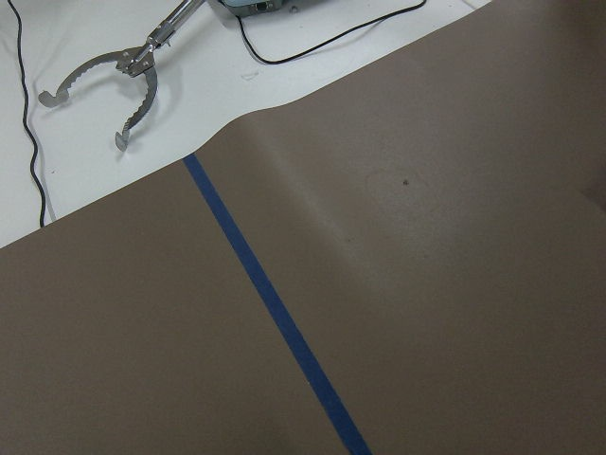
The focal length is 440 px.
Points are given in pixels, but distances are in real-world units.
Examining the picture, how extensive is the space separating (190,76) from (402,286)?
412mm

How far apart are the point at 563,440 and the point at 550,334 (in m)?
0.055

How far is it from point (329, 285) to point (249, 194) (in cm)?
9.2

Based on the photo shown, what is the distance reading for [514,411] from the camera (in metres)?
0.229

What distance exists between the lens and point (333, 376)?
248 millimetres

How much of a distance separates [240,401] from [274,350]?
0.109 feet

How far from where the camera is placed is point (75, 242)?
0.315 meters

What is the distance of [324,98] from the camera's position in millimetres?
360

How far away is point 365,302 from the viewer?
0.268m

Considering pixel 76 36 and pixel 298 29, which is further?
pixel 76 36

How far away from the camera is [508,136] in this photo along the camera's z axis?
1.049 ft

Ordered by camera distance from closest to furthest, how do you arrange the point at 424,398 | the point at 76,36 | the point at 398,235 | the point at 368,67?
the point at 424,398 → the point at 398,235 → the point at 368,67 → the point at 76,36

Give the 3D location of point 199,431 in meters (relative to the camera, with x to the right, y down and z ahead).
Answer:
(-0.057, 0.110, 0.241)

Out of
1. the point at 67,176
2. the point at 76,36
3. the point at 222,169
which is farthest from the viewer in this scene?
the point at 76,36

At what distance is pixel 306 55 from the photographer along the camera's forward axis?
546 millimetres

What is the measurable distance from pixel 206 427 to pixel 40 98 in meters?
0.477

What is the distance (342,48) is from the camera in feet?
1.788

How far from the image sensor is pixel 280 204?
311 mm

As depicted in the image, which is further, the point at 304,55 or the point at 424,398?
the point at 304,55

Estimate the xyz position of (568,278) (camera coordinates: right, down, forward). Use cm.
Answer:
(15.8, 2.9, 26.1)

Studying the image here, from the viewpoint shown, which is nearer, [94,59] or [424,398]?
[424,398]

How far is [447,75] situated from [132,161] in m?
0.337

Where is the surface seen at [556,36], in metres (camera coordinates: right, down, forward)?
(0.212, -0.162, 0.367)
